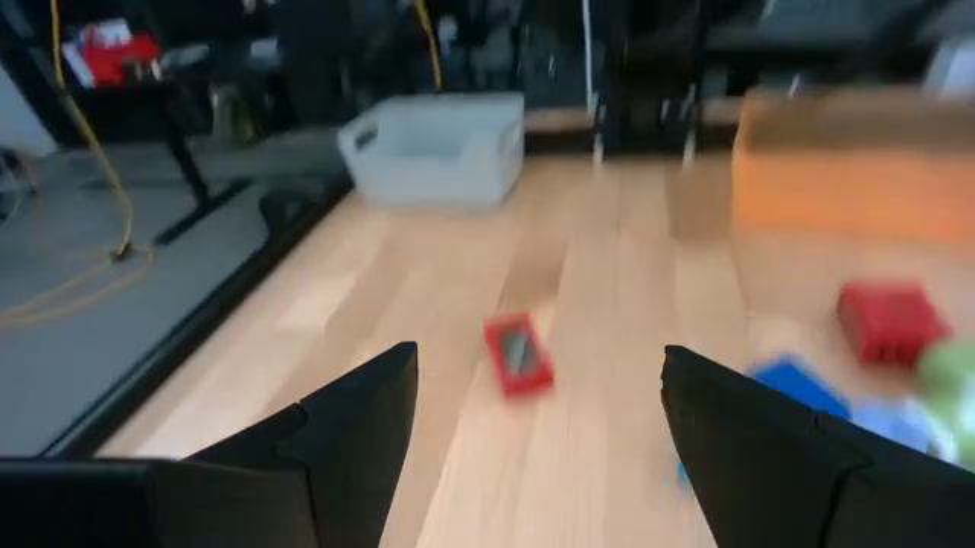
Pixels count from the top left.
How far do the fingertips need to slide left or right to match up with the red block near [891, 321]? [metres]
0.233 m right
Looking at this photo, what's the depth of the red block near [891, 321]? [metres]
0.297 m
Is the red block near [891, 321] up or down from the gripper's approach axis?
down
